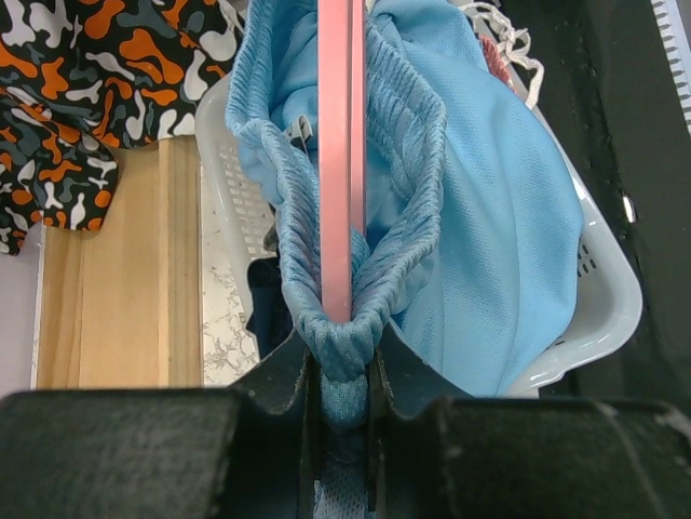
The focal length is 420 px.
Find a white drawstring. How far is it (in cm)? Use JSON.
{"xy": [510, 37], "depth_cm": 29.0}
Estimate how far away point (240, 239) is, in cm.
37.3
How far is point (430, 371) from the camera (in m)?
0.089
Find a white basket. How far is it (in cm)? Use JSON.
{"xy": [610, 302], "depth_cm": 25.6}
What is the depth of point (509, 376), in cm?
24.6
